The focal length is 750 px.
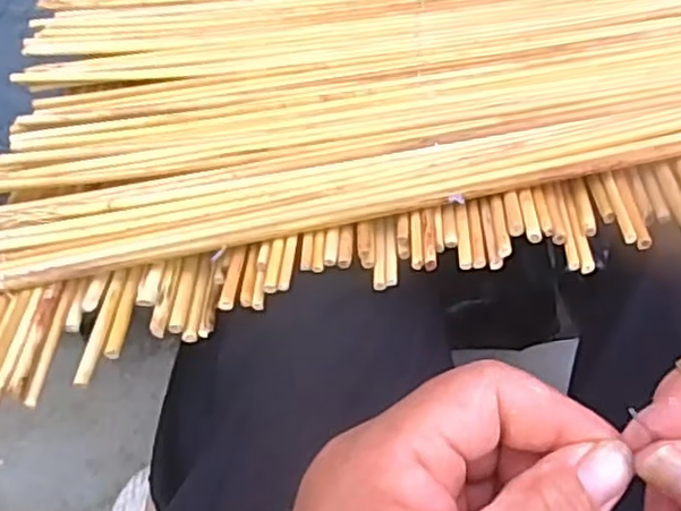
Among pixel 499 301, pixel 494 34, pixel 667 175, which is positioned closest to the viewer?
pixel 667 175

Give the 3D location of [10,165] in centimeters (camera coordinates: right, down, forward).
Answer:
(-22.7, -6.5, 54.7)

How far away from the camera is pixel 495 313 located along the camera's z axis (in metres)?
0.623

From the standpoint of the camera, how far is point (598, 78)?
1.554 feet

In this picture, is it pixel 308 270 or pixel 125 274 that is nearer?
pixel 308 270

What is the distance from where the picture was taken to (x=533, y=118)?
0.453 metres

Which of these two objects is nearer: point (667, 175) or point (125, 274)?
point (667, 175)

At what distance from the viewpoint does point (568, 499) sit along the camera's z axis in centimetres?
18.2

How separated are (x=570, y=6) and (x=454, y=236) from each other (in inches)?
10.04

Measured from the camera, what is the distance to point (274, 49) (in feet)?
1.936

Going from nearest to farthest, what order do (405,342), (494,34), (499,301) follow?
(405,342) → (494,34) → (499,301)

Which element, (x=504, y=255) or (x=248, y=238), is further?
(x=248, y=238)

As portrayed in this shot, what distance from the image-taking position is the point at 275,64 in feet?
1.897

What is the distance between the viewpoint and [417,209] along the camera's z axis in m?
0.434

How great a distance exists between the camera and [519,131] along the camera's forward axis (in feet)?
1.459

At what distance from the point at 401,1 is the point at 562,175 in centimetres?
27.5

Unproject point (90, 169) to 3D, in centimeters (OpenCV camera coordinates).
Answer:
(-17.3, -6.2, 54.2)

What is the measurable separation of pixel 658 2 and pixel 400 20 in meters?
0.203

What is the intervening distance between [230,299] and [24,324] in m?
0.129

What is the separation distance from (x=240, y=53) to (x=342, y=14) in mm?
92

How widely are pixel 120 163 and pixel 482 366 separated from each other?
0.399 meters

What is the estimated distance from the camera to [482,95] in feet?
1.600

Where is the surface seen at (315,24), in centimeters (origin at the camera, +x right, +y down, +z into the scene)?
(-2.0, -19.2, 60.7)
